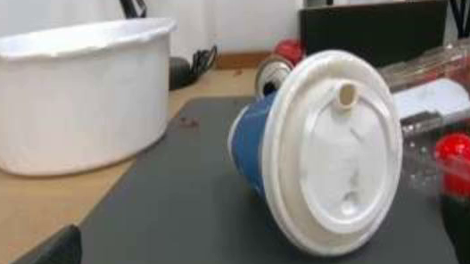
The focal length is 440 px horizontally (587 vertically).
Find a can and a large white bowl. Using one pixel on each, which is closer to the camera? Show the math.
Can: pixel (316, 144), depth ≈ 23.5 cm
Large white bowl: pixel (69, 100), depth ≈ 38.1 cm
Comparison: 23.5 < 38.1
Answer: can
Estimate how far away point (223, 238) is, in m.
0.29
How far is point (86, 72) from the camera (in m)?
0.38
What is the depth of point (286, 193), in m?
0.24
